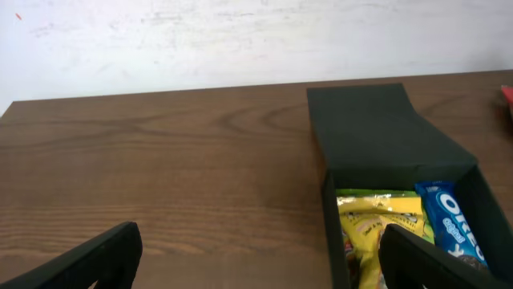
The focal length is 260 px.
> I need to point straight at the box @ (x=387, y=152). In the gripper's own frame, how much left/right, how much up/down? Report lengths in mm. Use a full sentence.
The alignment correction needed for the box @ (x=387, y=152) in the gripper's own frame is 188 mm right and 103 mm down.
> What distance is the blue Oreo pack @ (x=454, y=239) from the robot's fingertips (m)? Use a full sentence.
From the end effector fingertips to the blue Oreo pack @ (x=454, y=239) it is 0.349 m.
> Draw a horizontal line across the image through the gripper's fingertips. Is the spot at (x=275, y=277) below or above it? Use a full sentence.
In the image, the spot at (x=275, y=277) is below the gripper's fingertips.
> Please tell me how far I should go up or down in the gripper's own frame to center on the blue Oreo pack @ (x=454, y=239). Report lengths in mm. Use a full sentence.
The gripper's vertical error to the blue Oreo pack @ (x=454, y=239), expressed in its own frame, is 178 mm down.
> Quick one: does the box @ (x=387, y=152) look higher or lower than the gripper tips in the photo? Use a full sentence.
The box @ (x=387, y=152) is higher in the photo.
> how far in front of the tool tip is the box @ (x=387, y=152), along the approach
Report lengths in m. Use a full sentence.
Along the gripper's pointing direction, the box @ (x=387, y=152) lies ahead of the fingertips by 0.263 m.
